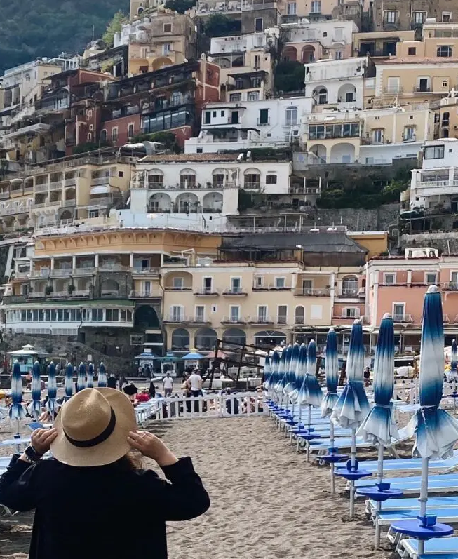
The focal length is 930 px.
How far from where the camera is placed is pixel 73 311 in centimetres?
5286

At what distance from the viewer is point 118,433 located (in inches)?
147

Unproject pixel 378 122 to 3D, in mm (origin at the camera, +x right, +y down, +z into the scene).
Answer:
(10023, -10542, 62473)

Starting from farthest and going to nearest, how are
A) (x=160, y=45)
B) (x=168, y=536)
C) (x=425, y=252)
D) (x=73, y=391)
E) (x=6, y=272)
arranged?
(x=160, y=45) > (x=6, y=272) > (x=425, y=252) > (x=73, y=391) > (x=168, y=536)

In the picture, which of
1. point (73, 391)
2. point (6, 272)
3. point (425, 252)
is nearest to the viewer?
point (73, 391)

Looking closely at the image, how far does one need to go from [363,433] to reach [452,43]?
6585cm

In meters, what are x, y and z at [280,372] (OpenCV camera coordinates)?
(1.41, 2.53, 25.36)

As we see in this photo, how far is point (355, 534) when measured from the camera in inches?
390

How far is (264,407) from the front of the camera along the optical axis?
89.7 feet

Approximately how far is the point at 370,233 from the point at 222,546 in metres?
45.1

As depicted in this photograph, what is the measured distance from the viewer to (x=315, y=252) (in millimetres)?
51925

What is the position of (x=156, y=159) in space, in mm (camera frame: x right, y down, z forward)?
(-4760, -7902, 61289)

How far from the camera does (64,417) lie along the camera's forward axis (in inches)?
147

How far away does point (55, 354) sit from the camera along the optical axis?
163 ft

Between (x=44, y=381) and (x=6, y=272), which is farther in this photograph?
(x=6, y=272)

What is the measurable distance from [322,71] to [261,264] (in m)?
24.8

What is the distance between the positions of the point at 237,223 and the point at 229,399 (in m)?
31.3

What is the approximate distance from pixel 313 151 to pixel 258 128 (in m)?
6.84

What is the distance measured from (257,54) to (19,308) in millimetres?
31608

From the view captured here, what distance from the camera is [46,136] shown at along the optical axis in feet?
258

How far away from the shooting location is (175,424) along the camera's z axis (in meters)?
25.6

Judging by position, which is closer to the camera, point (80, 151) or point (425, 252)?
point (425, 252)

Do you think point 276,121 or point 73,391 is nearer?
point 73,391
